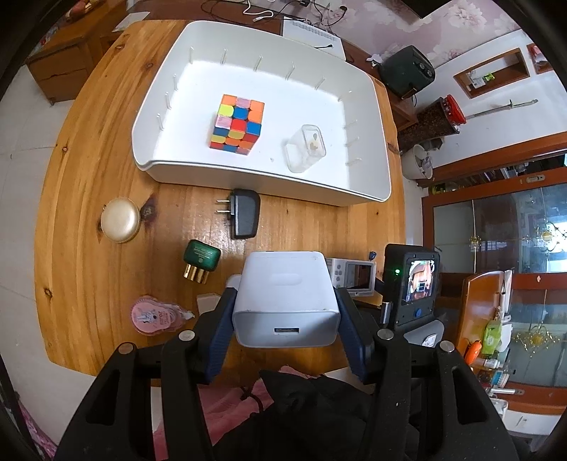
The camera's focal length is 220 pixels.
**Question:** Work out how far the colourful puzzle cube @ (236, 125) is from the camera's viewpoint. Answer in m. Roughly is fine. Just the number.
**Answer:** 0.21

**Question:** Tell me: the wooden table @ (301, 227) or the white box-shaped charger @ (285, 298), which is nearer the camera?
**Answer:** white box-shaped charger

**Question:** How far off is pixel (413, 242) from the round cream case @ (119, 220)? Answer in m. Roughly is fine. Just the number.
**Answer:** 1.61

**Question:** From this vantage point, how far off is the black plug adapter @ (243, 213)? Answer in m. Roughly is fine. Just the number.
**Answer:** 0.24

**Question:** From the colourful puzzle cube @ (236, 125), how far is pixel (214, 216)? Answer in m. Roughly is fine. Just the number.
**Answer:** 0.11

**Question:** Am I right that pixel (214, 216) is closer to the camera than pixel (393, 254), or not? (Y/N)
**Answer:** N

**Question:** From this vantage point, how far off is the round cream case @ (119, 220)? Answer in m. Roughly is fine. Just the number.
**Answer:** 0.19

